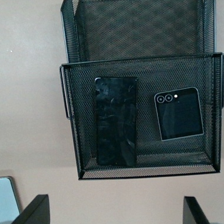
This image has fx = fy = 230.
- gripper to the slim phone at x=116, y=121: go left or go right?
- Left
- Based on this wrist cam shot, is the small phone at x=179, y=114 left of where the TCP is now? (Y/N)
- N
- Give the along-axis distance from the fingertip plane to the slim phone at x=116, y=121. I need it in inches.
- 8.9 inches
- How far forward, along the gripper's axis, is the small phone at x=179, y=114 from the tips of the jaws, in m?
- 0.218 metres
